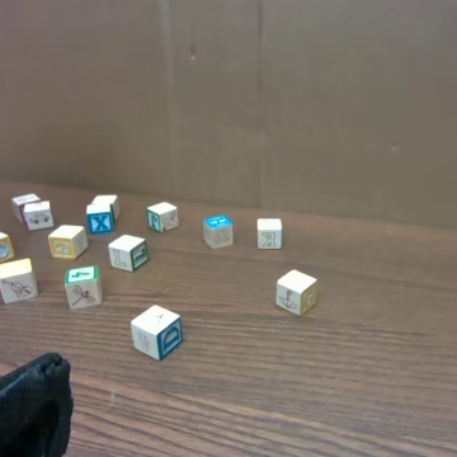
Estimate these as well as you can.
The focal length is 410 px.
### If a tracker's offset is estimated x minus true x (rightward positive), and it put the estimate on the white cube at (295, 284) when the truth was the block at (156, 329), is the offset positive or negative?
positive

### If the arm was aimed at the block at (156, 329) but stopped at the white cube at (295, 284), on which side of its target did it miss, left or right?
right

